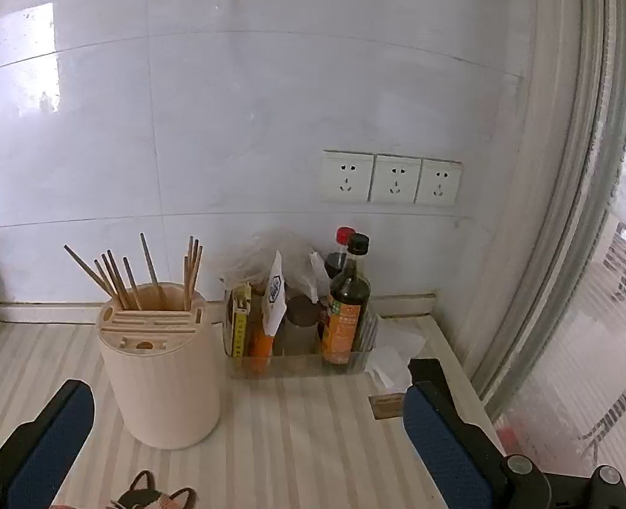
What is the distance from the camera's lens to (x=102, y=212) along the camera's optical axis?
0.56 m

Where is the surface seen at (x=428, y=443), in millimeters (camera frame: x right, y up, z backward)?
(35, -53, -95)

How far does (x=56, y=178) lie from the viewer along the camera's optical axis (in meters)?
0.51

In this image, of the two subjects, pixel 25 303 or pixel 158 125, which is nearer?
pixel 158 125

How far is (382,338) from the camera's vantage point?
0.71 meters

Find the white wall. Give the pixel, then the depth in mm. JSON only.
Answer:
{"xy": [250, 94], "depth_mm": 517}

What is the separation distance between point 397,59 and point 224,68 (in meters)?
0.27

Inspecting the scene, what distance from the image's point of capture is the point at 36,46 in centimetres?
38.6

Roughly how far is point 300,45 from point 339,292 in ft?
1.23

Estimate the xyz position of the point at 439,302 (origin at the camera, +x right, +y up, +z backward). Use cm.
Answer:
(28.7, -10.3, -80.5)

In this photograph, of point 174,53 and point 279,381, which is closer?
point 174,53

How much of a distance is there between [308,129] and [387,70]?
6.37 inches

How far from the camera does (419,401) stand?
0.10m

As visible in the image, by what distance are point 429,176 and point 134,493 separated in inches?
27.03

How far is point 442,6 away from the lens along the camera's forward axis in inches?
19.14

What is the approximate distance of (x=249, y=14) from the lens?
0.45 metres

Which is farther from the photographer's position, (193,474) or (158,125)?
(158,125)

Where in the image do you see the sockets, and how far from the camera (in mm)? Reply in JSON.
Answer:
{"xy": [389, 178], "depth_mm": 626}

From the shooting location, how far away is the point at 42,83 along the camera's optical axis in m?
0.42
